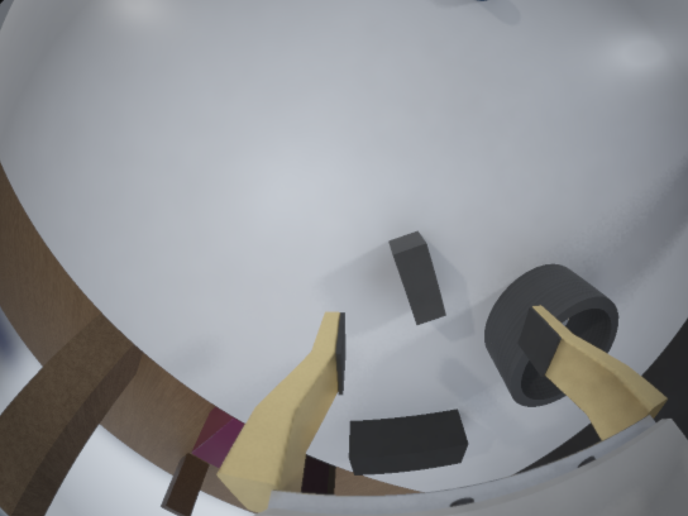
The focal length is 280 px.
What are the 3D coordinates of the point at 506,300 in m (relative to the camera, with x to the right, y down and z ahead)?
(0.104, 0.027, 0.154)

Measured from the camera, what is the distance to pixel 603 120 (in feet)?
0.36

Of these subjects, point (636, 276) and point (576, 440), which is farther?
point (576, 440)

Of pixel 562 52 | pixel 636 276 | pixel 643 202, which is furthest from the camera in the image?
pixel 636 276

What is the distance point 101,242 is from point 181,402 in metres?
2.15

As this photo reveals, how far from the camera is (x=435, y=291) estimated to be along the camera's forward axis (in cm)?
13.9

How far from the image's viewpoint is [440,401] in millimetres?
202

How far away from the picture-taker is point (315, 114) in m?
0.13

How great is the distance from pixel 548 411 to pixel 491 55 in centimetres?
33.8

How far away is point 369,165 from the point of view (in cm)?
13.9

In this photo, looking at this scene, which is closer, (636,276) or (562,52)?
(562,52)

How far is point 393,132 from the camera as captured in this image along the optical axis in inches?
5.18

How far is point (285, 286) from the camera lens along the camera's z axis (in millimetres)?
168

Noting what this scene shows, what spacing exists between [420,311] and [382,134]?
0.10 meters

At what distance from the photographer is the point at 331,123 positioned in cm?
13.2

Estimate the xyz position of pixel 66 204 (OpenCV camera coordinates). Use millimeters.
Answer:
(-249, -50, 154)

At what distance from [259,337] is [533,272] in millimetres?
193
